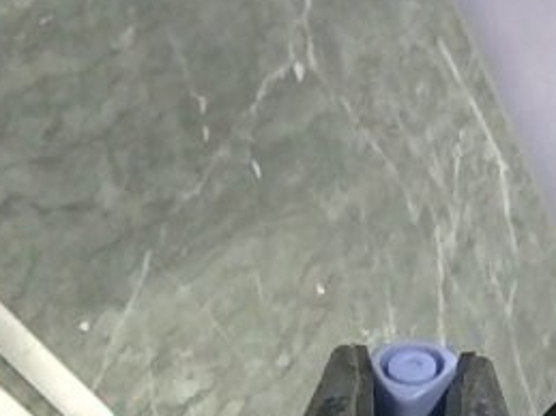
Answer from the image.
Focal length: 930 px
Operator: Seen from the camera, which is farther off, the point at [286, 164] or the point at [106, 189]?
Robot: the point at [286, 164]
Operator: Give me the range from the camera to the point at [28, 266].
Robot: 14.4 inches
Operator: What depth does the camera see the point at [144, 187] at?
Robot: 16.4 inches
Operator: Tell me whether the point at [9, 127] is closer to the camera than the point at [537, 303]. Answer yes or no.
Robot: yes
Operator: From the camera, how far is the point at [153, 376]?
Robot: 15.3 inches
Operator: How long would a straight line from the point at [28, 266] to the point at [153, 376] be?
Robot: 2.6 inches
